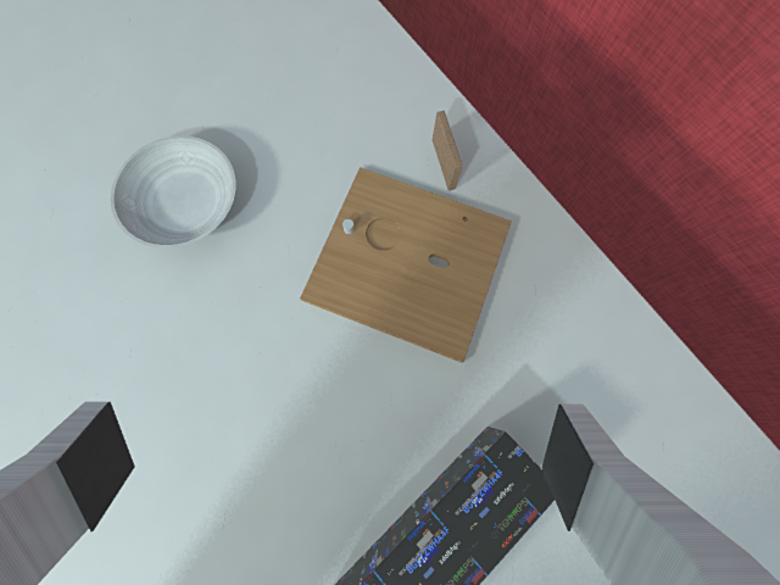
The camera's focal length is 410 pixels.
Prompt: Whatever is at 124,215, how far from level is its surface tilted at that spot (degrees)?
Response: Approximately 52 deg.

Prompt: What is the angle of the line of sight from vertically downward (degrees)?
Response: Approximately 14 deg.

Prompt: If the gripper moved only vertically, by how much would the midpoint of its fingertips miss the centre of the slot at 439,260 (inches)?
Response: Approximately 5.7 inches.

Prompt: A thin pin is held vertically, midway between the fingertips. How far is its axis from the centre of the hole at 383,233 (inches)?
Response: Approximately 6.3 inches.

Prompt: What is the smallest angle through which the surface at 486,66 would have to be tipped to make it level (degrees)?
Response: Approximately 90 deg.

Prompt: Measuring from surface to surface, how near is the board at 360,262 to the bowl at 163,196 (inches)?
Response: Approximately 3.6 inches.

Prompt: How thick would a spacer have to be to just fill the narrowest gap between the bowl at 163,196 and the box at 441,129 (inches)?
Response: Approximately 7.8 inches.

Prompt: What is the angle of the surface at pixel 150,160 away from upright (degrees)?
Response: Approximately 42 deg.

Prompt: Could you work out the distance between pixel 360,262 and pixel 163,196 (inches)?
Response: Approximately 8.1 inches.

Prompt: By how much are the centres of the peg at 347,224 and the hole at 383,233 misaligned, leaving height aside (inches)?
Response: Approximately 1.3 inches.

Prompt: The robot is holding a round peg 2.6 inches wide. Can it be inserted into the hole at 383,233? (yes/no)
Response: No.

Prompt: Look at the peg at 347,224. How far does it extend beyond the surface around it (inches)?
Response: Approximately 0.5 inches.

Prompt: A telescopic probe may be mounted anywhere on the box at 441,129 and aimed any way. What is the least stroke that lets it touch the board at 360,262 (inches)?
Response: Approximately 0.4 inches.

